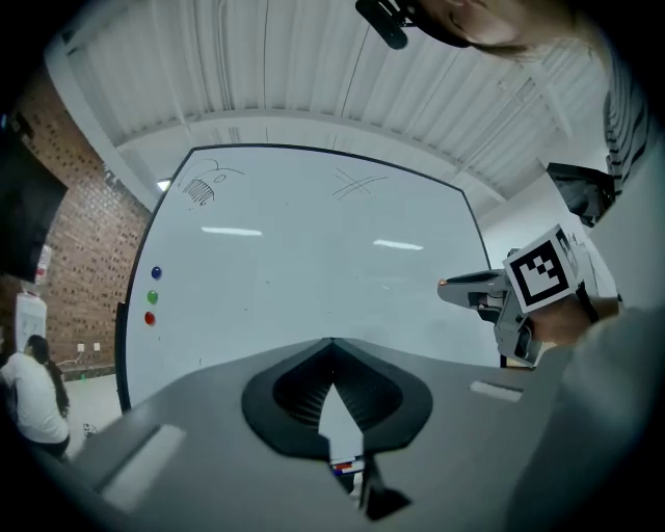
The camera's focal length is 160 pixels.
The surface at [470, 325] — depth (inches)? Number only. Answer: 13
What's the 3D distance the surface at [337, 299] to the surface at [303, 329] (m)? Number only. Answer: 0.08
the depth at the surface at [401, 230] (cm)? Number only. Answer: 38
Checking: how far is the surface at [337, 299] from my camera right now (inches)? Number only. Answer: 11
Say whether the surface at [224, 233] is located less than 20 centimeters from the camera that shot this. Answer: No
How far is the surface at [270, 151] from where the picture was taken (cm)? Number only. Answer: 39
